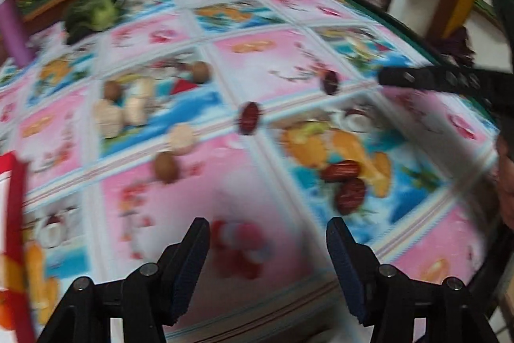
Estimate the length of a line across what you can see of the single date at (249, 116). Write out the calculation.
Real size: about 2.9 cm
Opposite edges: (243, 135), (254, 102)
Apparent size = sqrt((254 - 243)^2 + (135 - 102)^2) = 35 px
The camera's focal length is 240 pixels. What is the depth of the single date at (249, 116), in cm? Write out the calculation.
Depth = focal length * real size / apparent size = 240 * 2.9 / 35 = 19.9 cm
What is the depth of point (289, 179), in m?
0.178
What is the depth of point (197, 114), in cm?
20.8
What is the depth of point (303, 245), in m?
0.150
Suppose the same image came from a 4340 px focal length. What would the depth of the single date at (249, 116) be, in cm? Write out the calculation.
Depth = focal length * real size / apparent size = 4340 * 2.9 / 35 = 359.6 cm
